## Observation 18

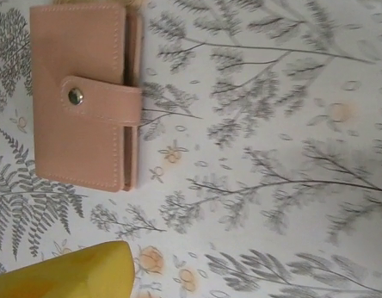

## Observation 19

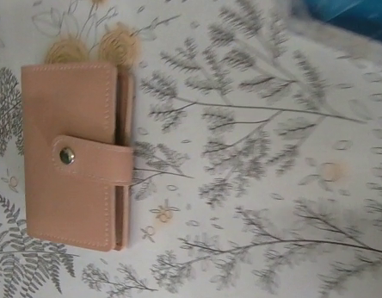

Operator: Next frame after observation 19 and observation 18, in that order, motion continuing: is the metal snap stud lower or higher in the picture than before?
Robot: higher
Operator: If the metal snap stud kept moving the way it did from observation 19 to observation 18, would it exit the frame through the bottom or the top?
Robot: the top
